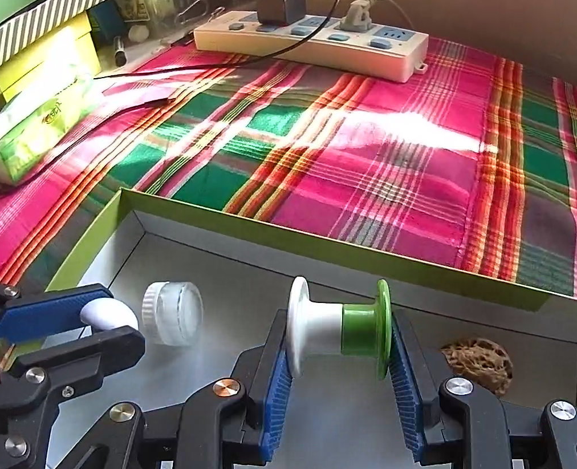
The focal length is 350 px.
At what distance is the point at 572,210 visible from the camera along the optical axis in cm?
16.4

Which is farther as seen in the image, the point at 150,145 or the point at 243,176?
the point at 150,145

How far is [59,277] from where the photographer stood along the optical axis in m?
0.14

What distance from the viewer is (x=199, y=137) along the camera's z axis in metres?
0.24

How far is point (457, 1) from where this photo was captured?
32.8 cm

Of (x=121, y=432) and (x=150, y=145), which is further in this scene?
(x=150, y=145)

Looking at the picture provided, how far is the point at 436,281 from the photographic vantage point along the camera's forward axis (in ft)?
0.40

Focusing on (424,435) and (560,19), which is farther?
(560,19)

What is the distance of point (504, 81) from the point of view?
0.26m

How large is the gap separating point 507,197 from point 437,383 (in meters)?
0.15

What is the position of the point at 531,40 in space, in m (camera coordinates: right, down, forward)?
(0.284, -0.238, 0.300)

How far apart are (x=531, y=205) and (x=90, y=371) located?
0.23m

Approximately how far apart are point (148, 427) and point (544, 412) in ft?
0.31

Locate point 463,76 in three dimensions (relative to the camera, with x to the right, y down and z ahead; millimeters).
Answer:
(157, -147, 271)

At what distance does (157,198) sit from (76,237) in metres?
0.09

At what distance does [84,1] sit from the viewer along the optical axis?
0.964 ft

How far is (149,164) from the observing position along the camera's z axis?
9.17 inches
